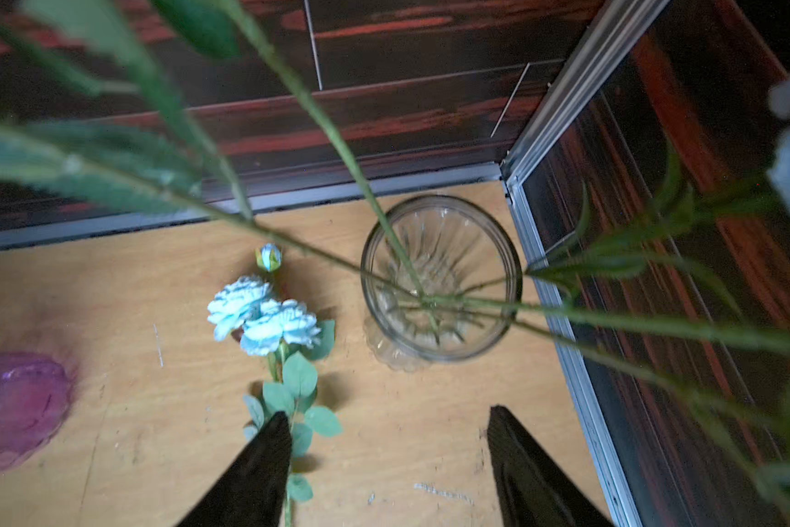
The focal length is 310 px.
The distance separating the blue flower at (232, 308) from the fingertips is 28.0 centimetres.
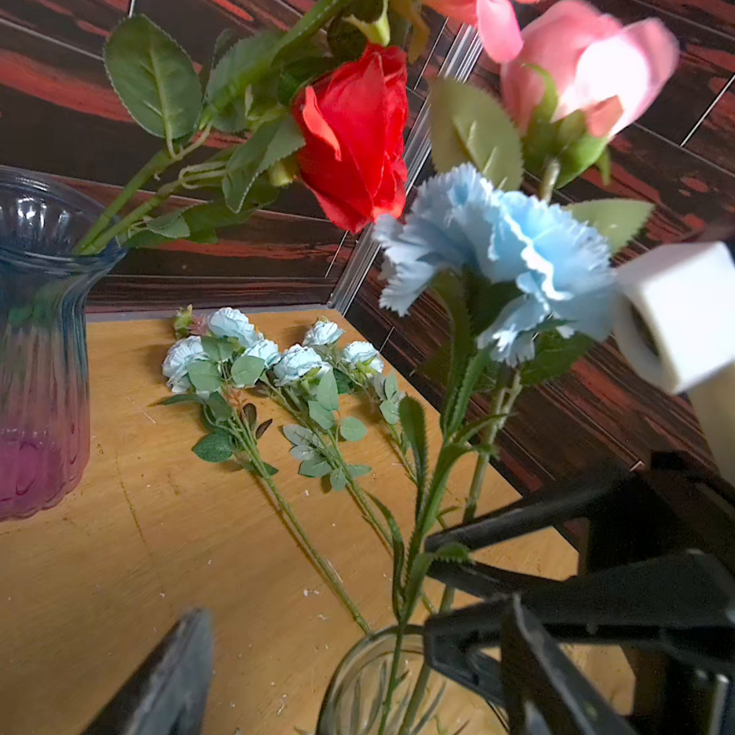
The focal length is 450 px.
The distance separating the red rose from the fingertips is 16.5 centimetres.
